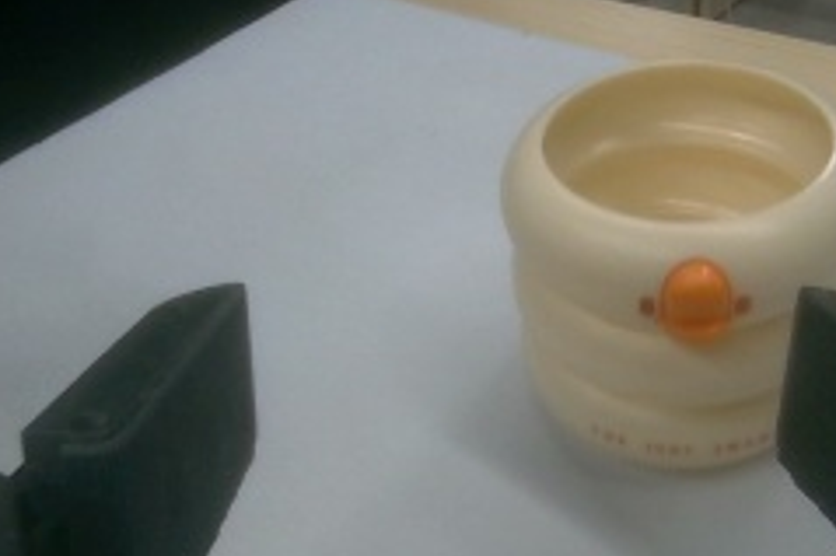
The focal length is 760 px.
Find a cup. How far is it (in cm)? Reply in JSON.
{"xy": [683, 278], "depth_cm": 18.3}
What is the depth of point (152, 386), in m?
0.072
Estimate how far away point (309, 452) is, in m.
0.278
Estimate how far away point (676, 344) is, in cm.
20.4
